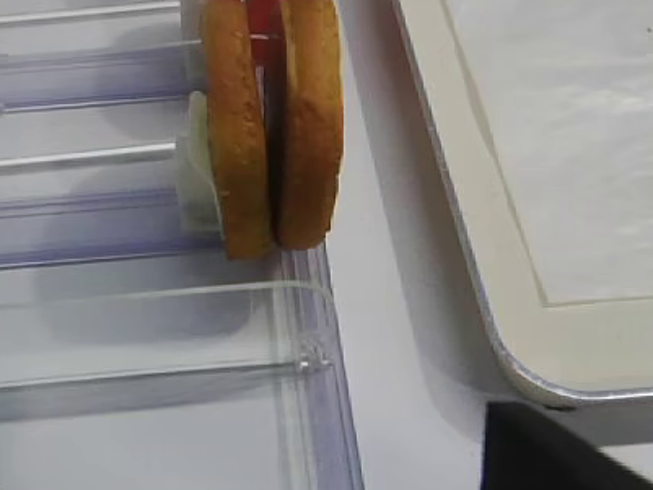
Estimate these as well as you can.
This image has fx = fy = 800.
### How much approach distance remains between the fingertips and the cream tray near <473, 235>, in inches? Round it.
8 in.

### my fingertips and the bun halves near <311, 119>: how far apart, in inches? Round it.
6 in.

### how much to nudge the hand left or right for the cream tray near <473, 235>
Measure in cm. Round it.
10 cm right.

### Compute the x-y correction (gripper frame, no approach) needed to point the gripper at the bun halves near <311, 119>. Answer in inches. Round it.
1 in right; 1 in up.

